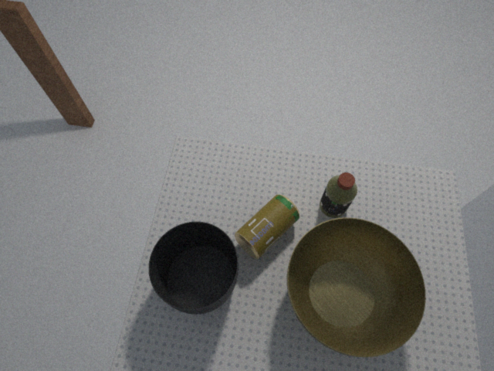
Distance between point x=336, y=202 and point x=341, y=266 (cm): 13 centimeters
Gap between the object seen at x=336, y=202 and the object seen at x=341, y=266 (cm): 4 centimeters
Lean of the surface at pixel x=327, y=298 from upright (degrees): 90 degrees
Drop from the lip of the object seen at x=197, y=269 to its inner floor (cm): 11 centimeters
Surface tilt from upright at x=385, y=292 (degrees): 45 degrees
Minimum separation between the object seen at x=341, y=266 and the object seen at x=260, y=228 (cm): 5 centimeters
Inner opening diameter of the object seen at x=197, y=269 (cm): 14 centimeters
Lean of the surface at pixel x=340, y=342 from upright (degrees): 37 degrees
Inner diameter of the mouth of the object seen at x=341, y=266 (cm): 22 centimeters
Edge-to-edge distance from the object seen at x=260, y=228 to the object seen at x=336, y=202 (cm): 6 centimeters
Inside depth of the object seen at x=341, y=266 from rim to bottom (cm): 10 centimeters
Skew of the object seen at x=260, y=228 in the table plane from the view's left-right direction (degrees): 45 degrees
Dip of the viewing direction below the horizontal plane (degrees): 63 degrees
